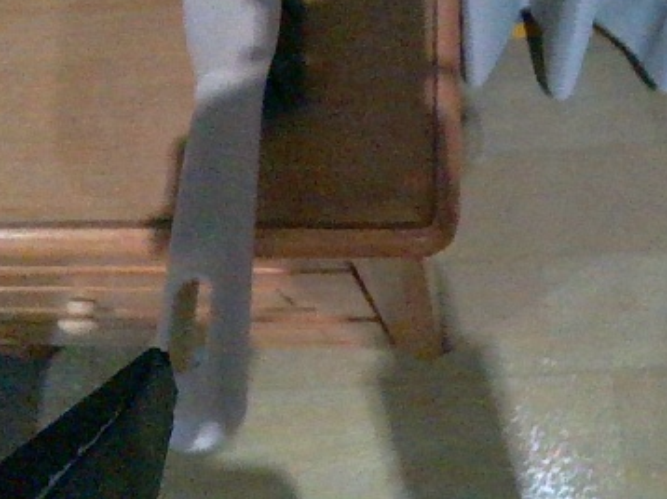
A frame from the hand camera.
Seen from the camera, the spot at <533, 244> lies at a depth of 789 mm.
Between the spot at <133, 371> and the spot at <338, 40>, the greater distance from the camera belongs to the spot at <338, 40>.
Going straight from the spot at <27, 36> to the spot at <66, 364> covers 561 mm.
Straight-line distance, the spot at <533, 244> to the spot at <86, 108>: 571 mm.
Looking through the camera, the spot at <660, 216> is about 774 mm away.
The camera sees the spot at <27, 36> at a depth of 333 mm.
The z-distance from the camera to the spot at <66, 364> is 830 mm.
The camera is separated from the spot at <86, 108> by 319 mm.
